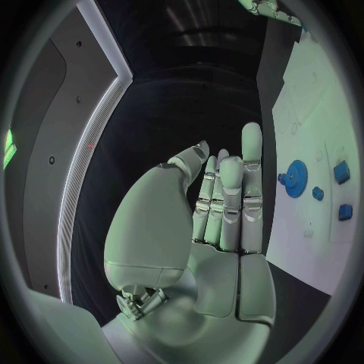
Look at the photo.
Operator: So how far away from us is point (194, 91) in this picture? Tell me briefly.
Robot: 29.6 inches or so.
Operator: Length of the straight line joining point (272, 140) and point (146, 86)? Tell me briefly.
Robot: It's about 54.1 inches.
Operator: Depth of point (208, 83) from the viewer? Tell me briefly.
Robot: 29.1 inches from the camera.
